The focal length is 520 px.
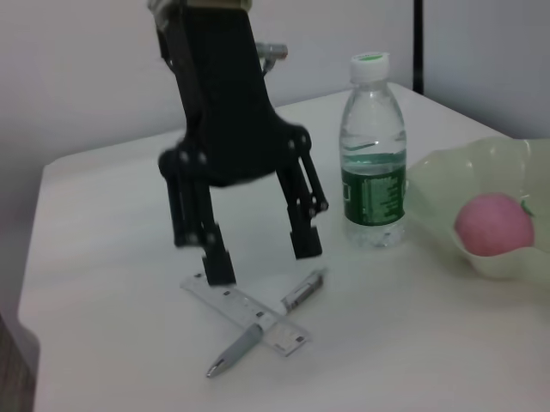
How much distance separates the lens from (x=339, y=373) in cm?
37.3

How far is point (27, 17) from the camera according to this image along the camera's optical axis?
2.350ft

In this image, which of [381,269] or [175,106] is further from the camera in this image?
[175,106]

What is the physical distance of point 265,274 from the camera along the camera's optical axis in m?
0.485

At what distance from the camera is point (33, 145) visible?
802 mm

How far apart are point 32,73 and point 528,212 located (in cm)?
67.3

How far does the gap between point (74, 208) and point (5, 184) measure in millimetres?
236

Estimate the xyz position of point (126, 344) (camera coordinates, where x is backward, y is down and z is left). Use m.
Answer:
(-0.428, 0.112, 0.126)

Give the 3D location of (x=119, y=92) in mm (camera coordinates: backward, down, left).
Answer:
(-807, -178, 249)

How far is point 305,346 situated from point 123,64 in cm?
56.8

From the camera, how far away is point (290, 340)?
1.302 feet

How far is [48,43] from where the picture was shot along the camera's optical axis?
741 mm

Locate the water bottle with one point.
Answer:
(371, 154)

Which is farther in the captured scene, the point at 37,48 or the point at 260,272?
the point at 37,48

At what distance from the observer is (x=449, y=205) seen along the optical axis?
20.37 inches

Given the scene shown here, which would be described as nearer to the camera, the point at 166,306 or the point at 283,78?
the point at 166,306

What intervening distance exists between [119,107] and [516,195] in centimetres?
58.6

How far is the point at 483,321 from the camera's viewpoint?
399 millimetres
